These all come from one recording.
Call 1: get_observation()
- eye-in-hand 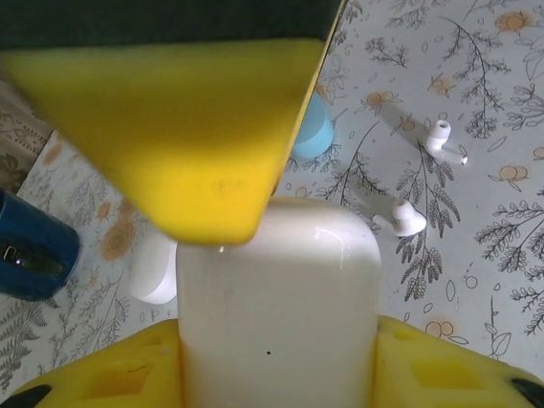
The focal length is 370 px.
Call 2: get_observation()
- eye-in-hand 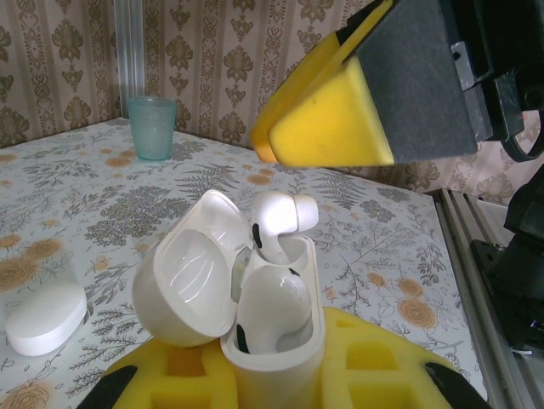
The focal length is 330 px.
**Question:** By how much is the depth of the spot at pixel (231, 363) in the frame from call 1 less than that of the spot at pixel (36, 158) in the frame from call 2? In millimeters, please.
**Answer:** 449

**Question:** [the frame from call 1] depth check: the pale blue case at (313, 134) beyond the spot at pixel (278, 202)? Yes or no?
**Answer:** Yes.

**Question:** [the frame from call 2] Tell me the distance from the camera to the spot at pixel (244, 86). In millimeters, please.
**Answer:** 712

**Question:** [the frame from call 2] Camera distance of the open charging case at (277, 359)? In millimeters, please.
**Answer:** 59

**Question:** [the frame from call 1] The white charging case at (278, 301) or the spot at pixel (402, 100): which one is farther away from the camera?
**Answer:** spot at pixel (402, 100)

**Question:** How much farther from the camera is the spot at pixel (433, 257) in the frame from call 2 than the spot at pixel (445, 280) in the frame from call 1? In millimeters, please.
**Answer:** 241

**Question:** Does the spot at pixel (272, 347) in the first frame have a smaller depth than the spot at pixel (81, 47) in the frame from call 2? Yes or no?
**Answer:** Yes.

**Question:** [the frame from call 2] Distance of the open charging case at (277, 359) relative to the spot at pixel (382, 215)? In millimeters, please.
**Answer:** 499

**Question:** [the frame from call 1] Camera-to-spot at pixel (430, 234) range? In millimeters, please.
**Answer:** 217

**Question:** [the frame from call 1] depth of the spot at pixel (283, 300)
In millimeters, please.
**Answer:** 70

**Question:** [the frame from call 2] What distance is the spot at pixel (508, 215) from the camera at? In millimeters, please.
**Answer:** 356

